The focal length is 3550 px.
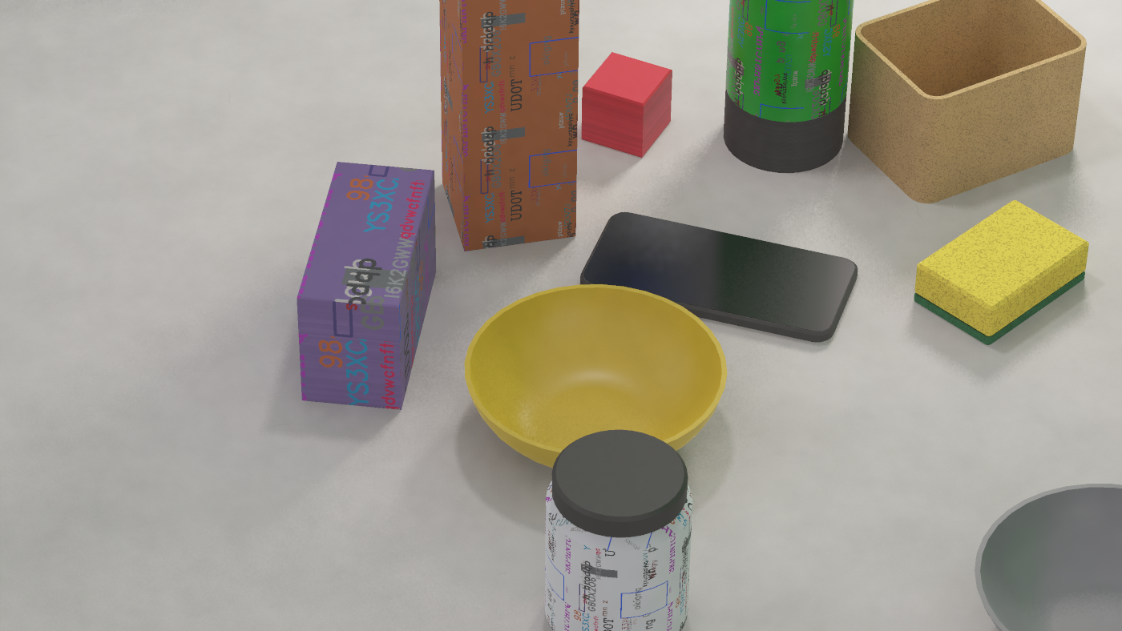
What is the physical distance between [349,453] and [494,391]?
0.090m

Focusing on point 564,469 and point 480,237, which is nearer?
point 564,469

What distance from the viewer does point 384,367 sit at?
79.84 inches

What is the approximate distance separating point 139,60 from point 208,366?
12.23 inches

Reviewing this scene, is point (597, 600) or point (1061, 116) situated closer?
point (597, 600)

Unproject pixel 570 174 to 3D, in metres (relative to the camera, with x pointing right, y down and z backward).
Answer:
(0.006, -0.085, -2.139)

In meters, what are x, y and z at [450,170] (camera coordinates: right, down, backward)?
(-0.067, -0.088, -2.169)

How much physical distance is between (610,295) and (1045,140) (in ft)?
1.081

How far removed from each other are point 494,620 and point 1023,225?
44.2cm

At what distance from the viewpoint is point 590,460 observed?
6.105 ft

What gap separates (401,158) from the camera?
2.231 m

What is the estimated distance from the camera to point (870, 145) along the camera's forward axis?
7.306 ft

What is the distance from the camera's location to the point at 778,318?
82.74 inches

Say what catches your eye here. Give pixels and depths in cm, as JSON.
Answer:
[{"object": "sponge", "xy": [1001, 271], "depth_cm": 210.3}, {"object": "phone", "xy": [724, 275], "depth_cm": 213.1}]

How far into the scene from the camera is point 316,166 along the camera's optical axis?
2223 mm

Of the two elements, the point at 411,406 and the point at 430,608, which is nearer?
the point at 430,608

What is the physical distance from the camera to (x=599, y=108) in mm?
2223

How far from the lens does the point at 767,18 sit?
7.057 feet
